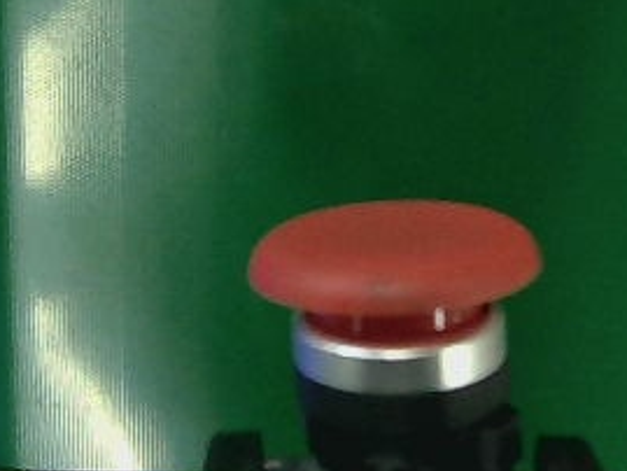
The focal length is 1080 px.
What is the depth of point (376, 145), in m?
0.271
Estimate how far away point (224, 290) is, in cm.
27.5
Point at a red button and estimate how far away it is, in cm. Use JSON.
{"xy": [367, 257], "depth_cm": 14.7}
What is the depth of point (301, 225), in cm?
16.6
